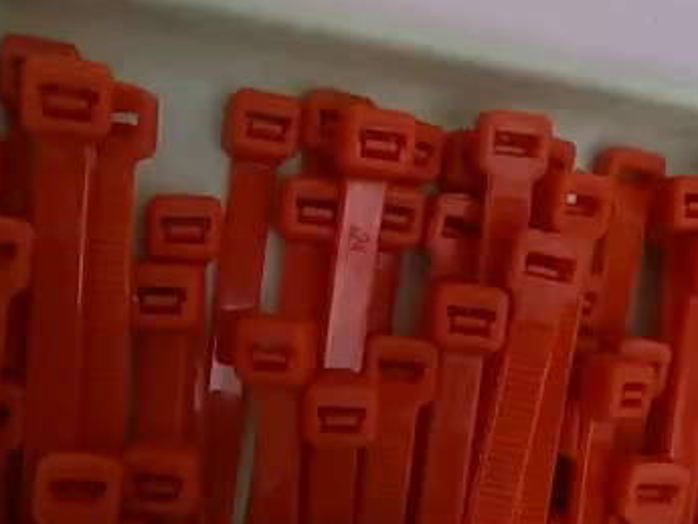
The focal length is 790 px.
Question: Find the depth of the point at <81, 401>. In centimeters, please. A rough figure will do.
Answer: approx. 9 cm

Question: Please tell me the depth of the point at <565, 435> as seen from the camera. In centimeters, please. A rough figure will do.
Answer: approx. 11 cm

Question: Please tell me the depth of the point at <328, 239> as seen from the camera. In centimeters, please. A rough figure will do.
Answer: approx. 10 cm

